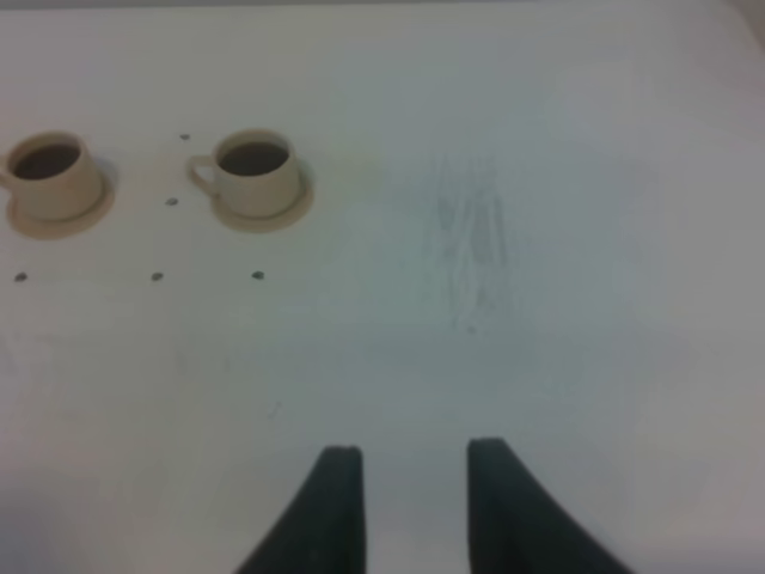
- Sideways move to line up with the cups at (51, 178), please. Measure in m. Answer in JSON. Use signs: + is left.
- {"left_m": 0.217}
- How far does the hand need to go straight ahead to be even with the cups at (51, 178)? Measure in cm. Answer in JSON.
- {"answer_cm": 36.8}
